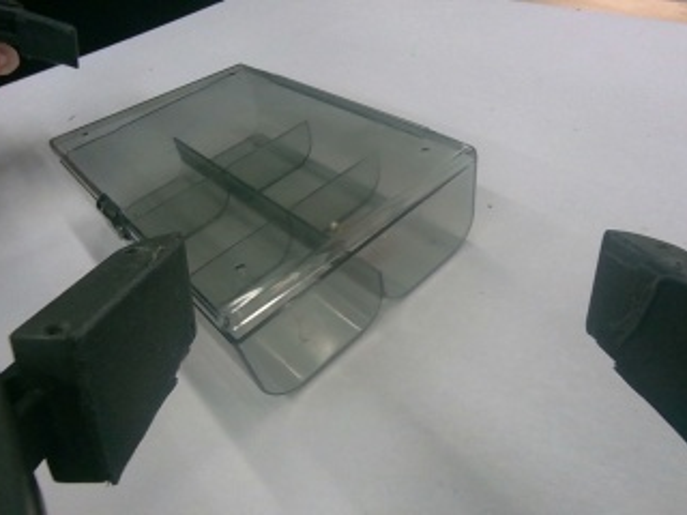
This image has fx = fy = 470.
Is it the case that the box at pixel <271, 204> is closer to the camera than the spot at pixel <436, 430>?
nope
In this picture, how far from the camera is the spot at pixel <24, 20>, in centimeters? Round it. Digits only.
28
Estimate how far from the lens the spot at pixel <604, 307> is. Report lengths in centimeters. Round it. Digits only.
9
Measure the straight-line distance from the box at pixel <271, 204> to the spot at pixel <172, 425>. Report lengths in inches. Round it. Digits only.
4
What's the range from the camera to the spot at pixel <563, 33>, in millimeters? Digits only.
360
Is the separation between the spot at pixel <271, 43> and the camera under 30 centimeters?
nope
